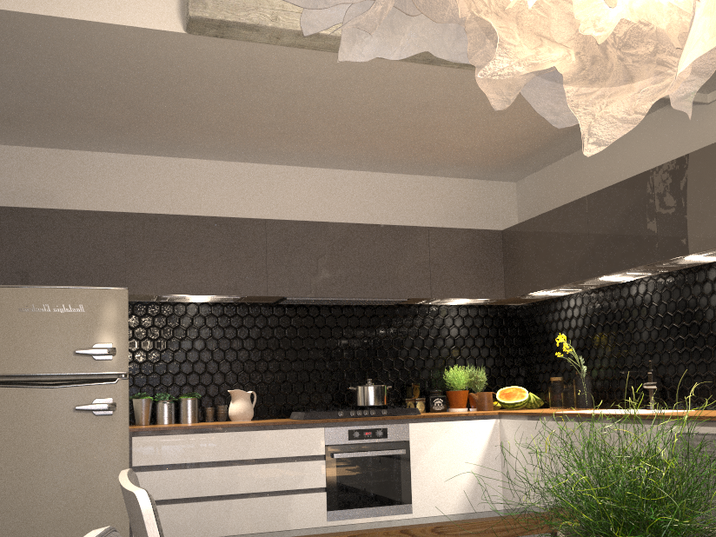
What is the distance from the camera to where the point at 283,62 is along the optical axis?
3987 mm

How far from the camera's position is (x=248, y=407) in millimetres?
5143

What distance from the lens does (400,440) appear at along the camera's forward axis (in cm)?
502

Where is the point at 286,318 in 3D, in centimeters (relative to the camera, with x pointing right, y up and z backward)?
(-51, -36, -550)

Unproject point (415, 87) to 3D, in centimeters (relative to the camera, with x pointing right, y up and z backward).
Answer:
(32, 100, -435)

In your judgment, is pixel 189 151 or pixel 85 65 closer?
pixel 85 65

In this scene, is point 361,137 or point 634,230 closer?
point 634,230

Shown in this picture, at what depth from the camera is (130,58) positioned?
3885 millimetres

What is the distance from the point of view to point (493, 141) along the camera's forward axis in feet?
17.4

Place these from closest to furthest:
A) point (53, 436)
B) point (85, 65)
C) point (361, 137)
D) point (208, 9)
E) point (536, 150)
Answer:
point (208, 9), point (85, 65), point (53, 436), point (361, 137), point (536, 150)

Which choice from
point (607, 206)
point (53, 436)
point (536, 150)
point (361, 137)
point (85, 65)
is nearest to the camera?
point (85, 65)

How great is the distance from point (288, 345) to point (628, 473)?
449cm

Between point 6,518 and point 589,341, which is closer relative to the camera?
point 6,518

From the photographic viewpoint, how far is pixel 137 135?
16.4 ft

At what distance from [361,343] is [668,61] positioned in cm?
438

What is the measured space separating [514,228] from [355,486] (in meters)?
2.20

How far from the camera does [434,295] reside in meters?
5.55

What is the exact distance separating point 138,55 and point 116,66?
0.62 feet

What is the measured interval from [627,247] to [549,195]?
1.48 metres

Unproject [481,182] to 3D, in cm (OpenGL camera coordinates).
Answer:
(100, 68, -625)

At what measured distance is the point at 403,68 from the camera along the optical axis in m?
4.09

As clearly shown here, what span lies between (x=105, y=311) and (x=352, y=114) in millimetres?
1866

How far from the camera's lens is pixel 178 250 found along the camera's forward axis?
4988 mm
